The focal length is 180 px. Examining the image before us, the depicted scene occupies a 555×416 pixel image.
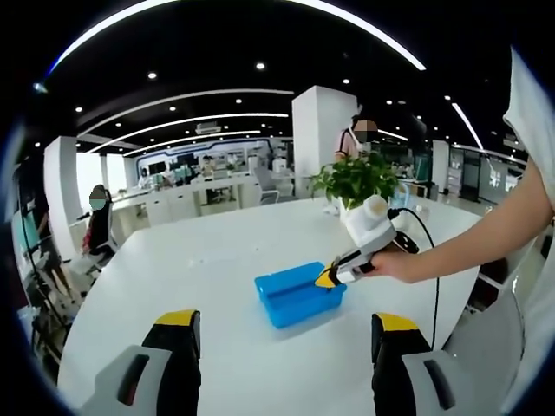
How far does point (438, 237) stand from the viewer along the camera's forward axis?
2.069 ft

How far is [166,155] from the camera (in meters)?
4.492

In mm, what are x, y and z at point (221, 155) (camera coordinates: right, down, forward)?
(-1974, -2083, 4955)

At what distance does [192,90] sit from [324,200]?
10.920 ft

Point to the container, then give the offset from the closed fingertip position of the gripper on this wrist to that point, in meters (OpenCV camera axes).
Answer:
[290,290], offset (0.005, 0.101, 0.307)

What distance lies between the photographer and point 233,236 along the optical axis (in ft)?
2.445

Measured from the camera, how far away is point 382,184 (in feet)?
2.129

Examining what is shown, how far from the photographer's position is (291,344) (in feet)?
0.924

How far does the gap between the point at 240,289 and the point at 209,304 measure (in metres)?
0.092

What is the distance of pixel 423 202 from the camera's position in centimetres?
121.7

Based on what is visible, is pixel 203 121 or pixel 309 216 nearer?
pixel 309 216

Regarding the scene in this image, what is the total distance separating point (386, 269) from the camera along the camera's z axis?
258 mm

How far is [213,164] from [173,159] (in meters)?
1.419

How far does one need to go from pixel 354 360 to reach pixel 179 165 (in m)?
5.874

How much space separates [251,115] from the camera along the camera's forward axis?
14.782 feet

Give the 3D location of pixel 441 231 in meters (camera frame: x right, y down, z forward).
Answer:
(0.774, 0.035, 0.673)

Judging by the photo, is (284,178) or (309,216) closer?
(309,216)

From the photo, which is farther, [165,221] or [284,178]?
[284,178]
